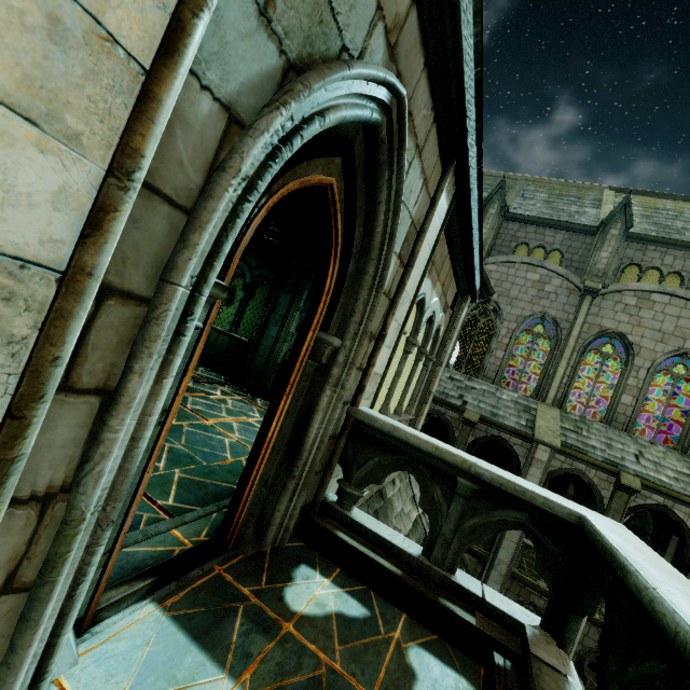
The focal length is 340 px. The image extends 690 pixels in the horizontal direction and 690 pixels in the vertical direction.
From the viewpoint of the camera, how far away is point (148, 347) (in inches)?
46.9

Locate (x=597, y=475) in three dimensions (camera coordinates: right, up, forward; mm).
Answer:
(10219, -5295, 13945)

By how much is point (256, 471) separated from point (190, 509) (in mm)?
1068

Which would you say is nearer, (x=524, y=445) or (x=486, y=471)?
(x=486, y=471)

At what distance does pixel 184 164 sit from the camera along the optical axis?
3.74ft

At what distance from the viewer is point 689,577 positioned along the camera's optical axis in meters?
12.4

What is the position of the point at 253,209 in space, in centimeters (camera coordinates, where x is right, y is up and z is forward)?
(-46, 68, 172)

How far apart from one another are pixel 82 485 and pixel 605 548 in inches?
104

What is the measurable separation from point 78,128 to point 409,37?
2070mm

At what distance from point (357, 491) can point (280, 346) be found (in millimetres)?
6054

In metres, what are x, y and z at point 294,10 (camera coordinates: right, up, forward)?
(-0.19, 1.27, 1.30)

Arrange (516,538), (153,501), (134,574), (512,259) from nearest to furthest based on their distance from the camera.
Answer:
(134,574) → (153,501) → (516,538) → (512,259)

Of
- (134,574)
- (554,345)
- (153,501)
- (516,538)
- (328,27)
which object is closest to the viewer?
(328,27)

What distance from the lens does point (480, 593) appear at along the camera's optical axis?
276 cm

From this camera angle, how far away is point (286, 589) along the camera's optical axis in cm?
247

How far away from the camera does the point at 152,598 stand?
198 centimetres

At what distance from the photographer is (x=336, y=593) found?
2633 mm

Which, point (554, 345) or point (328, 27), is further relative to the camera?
point (554, 345)

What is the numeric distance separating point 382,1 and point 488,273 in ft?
64.2

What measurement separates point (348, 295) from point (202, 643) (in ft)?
7.83

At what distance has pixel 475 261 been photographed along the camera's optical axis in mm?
5910

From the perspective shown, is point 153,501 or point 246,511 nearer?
point 246,511

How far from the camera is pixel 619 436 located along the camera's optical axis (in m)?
15.5
